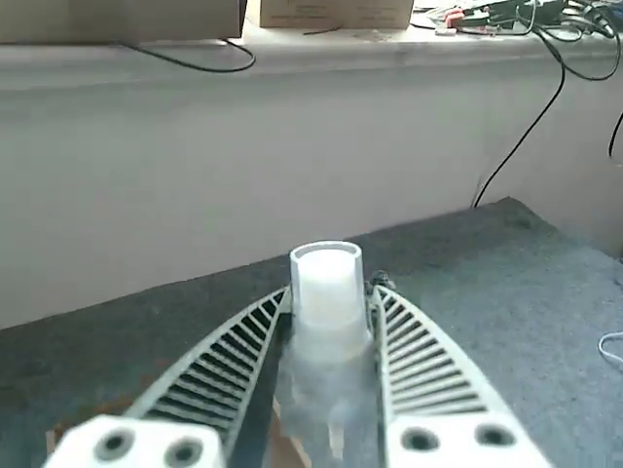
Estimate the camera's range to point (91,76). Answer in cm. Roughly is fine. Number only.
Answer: 34
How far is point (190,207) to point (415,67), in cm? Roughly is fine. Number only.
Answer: 30
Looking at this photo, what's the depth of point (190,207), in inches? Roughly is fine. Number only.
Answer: 18
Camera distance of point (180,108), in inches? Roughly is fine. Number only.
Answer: 16
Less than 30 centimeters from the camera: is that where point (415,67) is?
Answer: No
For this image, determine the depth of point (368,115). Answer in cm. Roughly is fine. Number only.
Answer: 51
